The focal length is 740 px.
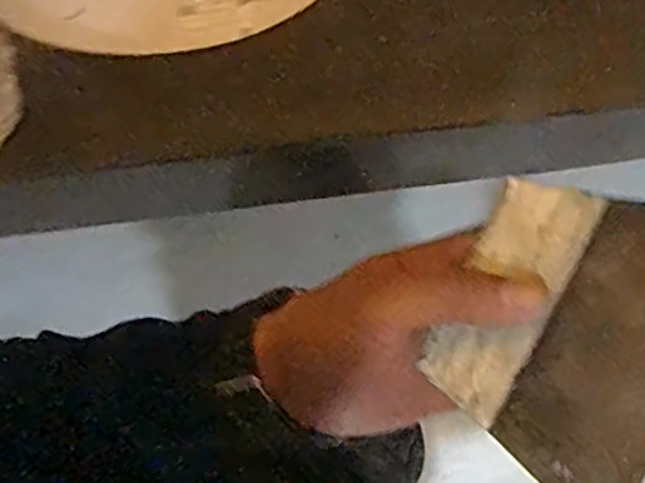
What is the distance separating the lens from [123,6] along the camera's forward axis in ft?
3.445

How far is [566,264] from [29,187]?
29.08 inches

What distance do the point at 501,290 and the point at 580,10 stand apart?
760 mm

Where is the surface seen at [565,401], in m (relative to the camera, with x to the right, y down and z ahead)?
(0.082, 0.054, 0.239)

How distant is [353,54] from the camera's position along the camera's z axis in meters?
0.884

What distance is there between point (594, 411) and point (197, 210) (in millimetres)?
804

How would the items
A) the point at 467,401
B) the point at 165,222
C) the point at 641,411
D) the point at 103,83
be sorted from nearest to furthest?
the point at 641,411 → the point at 467,401 → the point at 103,83 → the point at 165,222

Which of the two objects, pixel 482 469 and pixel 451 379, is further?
pixel 482 469

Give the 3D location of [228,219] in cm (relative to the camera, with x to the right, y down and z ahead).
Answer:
(-12.1, -2.8, 100.0)

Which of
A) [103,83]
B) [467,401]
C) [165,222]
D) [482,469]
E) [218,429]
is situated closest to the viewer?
[467,401]

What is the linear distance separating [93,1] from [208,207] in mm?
320

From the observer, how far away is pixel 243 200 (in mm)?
987

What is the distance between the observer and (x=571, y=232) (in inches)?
10.17

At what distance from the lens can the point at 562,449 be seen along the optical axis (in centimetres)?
23.3

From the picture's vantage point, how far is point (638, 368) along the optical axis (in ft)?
0.740

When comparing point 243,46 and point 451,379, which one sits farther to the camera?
point 243,46

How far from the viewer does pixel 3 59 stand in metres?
0.815

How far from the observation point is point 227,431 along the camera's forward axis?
425mm

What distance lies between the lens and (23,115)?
797 mm

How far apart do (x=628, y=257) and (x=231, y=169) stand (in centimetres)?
75.1

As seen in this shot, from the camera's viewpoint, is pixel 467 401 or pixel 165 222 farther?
pixel 165 222

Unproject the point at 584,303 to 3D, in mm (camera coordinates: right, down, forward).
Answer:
(91, 22, 248)

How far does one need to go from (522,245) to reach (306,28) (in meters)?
0.634
